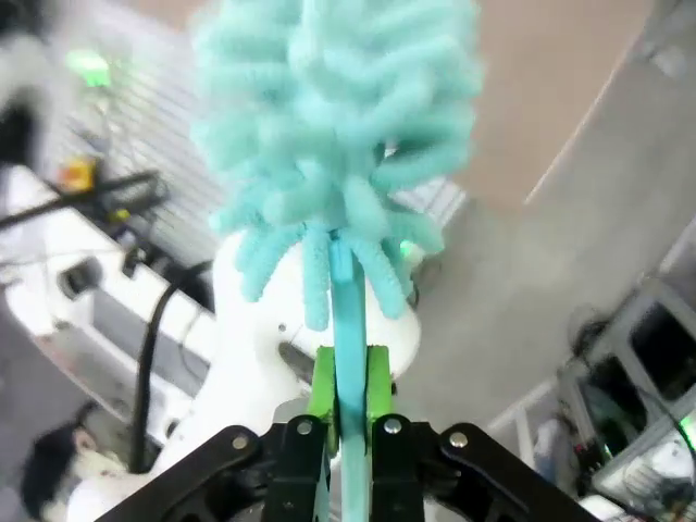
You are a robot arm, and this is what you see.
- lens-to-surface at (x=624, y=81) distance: 111.6 centimetres
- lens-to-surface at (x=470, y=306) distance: 159.8 centimetres
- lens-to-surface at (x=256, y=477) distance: 9.0 centimetres
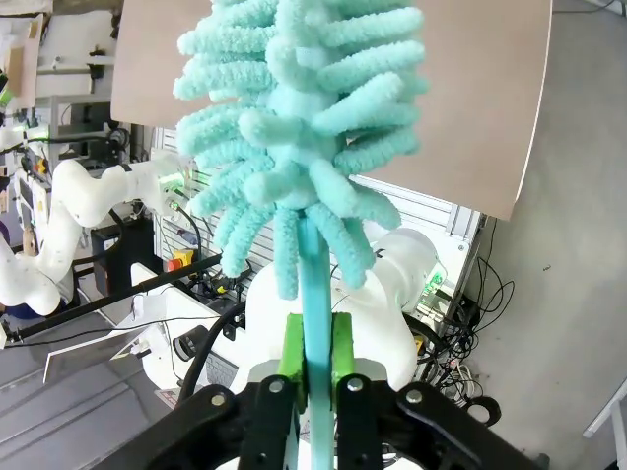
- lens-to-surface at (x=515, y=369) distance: 138.3 centimetres
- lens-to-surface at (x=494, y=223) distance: 132.8 centimetres
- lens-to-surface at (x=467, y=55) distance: 47.8 centimetres
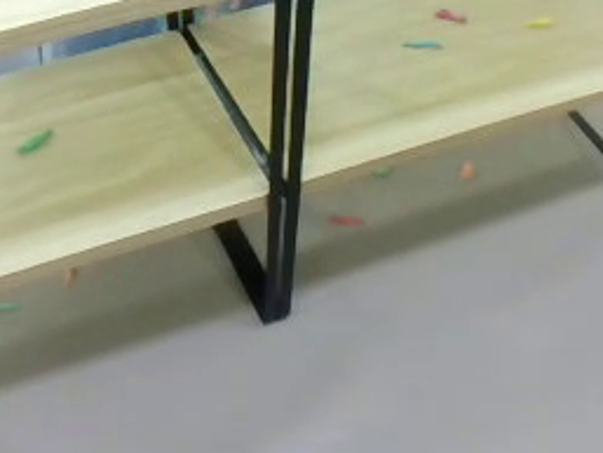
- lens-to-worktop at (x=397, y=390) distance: 67.3 centimetres
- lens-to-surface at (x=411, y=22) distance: 71.2 centimetres
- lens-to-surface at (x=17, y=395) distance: 64.3 centimetres
